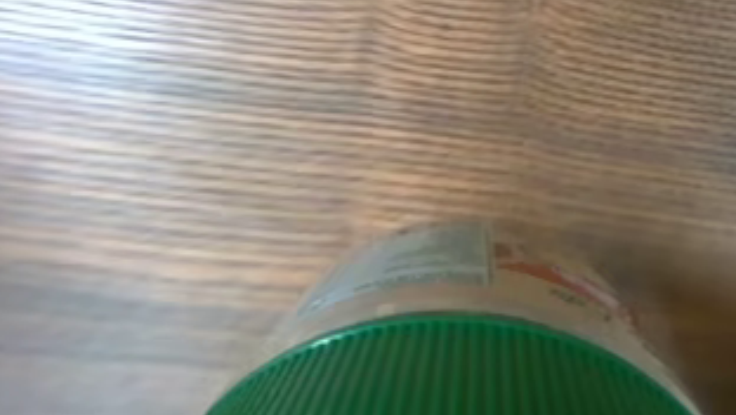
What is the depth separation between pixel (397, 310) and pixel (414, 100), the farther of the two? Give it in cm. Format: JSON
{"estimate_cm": 10.4}

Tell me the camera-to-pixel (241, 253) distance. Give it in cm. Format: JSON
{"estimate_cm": 19.4}

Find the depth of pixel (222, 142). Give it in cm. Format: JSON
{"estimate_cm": 18.9}

